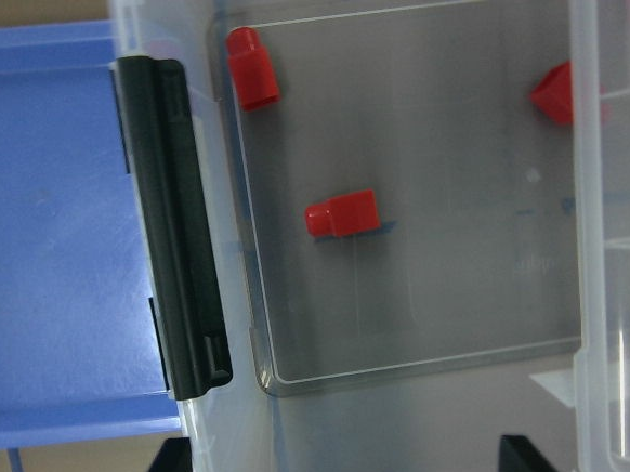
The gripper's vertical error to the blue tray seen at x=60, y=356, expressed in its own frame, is 0.055m down.
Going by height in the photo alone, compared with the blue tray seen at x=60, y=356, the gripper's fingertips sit lower.
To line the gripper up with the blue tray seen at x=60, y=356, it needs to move 0.231m left.
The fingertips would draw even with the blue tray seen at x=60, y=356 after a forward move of 0.274m.
